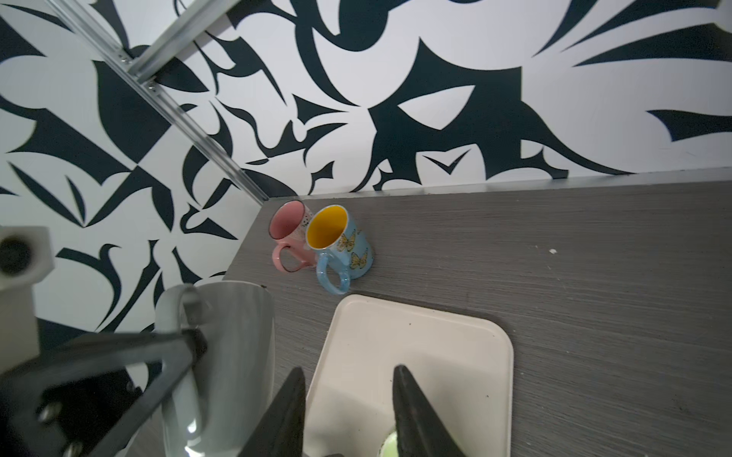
Suppose a hand presses on the camera-view right side of the pink mug near x=283, y=227 and shoves it sideways; will the pink mug near x=283, y=227 go away from the gripper or toward the gripper? Answer: away from the gripper
Which gripper side, right or left, should face the pink mug near x=283, y=227 for a sideways push, as the camera sees it? Answer: left
